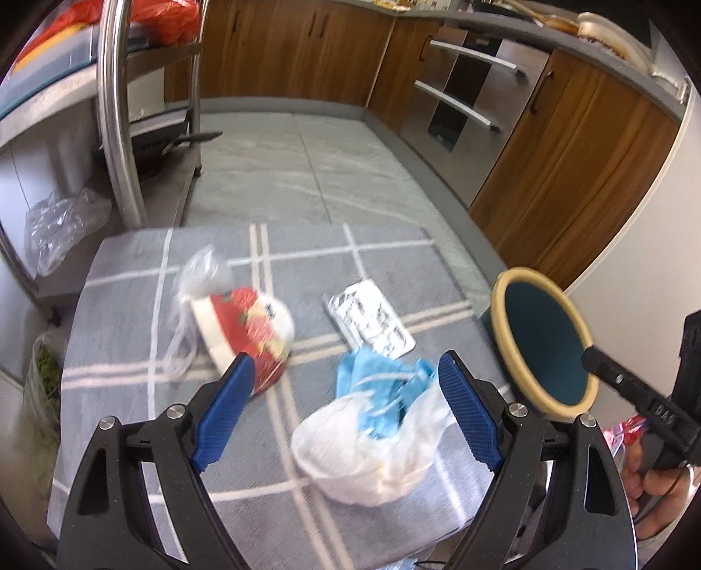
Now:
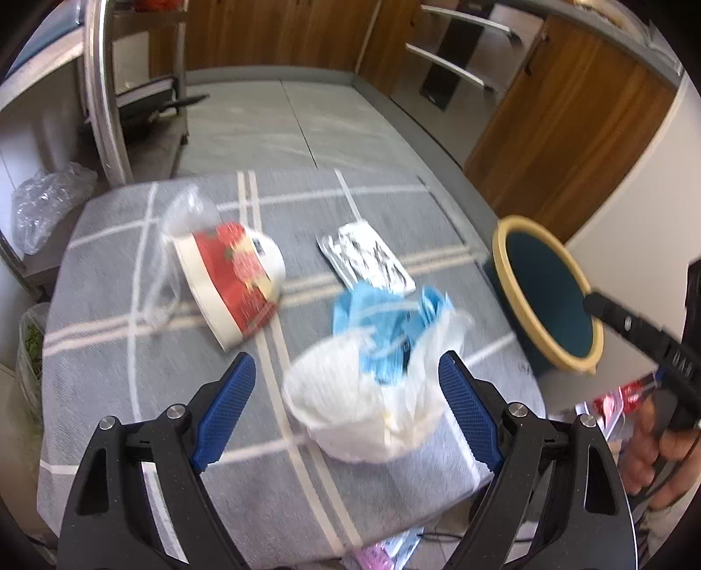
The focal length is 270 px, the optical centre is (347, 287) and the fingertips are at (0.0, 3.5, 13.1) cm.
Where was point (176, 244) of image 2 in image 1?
[193, 303]
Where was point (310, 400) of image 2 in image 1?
[314, 454]
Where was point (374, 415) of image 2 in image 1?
[369, 467]
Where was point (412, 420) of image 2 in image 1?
[403, 471]
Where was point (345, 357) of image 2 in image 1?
[346, 417]
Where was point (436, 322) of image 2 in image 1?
[427, 390]
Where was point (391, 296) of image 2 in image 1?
[390, 362]
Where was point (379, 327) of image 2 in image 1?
[377, 389]
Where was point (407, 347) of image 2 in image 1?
[402, 406]
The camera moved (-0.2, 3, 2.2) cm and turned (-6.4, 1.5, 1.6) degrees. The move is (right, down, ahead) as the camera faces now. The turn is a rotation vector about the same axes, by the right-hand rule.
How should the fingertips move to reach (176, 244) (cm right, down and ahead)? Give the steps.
Match in image 1: (193, 303)
Lens distortion: too large to triangulate
Depth ~ 17.8 cm
Right of the camera ~ -13.3 cm
Down from the camera ~ -3.4 cm
From the fingertips = (right, down, depth) - fingertips = (-13.3, -3.4, 17.8) - (0.0, 3.5, 13.1) = (-13.3, -6.9, 4.7) cm
Is that point where the fingertips would close? no
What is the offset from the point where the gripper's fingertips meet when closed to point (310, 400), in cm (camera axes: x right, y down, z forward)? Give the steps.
Match in image 1: (314, 454)
Lens distortion: too large to triangulate
Depth ~ 13.7 cm
Right of the camera ~ -2.0 cm
Down from the camera ~ 6.1 cm
From the fingertips = (right, down, depth) - fingertips = (-2.0, 6.1, 13.7) - (0.0, 3.5, 13.1) = (-2.0, 2.6, 0.6) cm
Is that point where the fingertips would close? no
